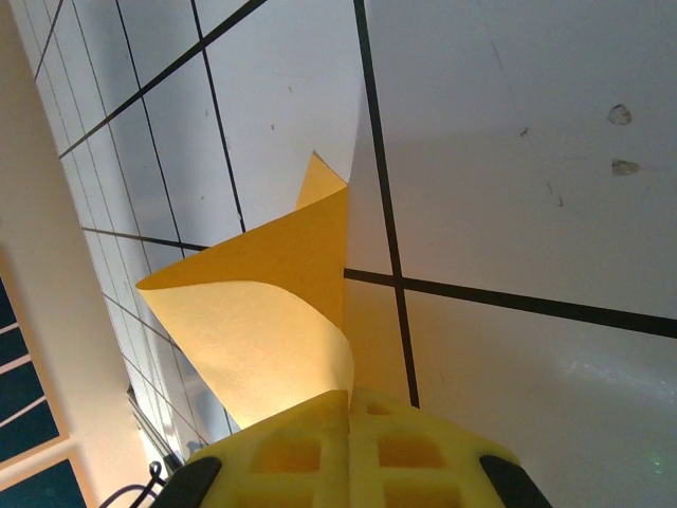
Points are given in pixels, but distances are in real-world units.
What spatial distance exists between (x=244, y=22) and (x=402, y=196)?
0.314ft

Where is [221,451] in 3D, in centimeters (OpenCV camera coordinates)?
(-1.9, 3.1, 6.6)

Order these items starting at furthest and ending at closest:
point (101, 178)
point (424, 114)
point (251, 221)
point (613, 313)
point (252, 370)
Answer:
point (101, 178) > point (251, 221) > point (252, 370) > point (424, 114) > point (613, 313)

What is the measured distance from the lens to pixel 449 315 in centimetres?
12.3

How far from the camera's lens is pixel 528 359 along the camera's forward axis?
10.7 centimetres

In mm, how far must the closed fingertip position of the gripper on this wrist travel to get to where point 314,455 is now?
23

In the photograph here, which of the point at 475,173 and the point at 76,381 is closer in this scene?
the point at 475,173

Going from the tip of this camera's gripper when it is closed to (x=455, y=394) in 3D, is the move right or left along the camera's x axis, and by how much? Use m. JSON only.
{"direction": "right", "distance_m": 0.034}

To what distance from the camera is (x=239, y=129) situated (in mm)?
183

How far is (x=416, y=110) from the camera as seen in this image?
0.111 m

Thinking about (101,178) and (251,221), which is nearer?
(251,221)

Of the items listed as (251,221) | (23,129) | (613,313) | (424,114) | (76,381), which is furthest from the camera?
(76,381)

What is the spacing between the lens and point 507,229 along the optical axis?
0.101 m

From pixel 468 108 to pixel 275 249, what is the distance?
2.68 inches

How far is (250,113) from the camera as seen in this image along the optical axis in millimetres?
173

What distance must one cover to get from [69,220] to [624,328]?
0.734 m

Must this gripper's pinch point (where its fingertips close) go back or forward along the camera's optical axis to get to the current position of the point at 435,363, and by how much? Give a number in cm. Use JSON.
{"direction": "forward", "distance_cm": 4.0}

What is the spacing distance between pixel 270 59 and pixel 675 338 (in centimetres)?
14.5

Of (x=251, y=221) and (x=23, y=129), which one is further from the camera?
(x=23, y=129)

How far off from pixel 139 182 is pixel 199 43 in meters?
0.164

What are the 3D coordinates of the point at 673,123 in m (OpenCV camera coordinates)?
(0.058, -0.023, 0.072)

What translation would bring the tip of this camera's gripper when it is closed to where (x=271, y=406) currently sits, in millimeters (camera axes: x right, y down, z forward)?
(-26, 18, 56)

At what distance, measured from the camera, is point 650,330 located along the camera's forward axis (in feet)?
0.274

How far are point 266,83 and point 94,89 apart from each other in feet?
0.864

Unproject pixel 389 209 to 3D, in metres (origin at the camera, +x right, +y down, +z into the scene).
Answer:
(0.016, -0.015, 0.128)

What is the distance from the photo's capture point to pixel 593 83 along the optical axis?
79 millimetres

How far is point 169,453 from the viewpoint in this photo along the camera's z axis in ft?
1.905
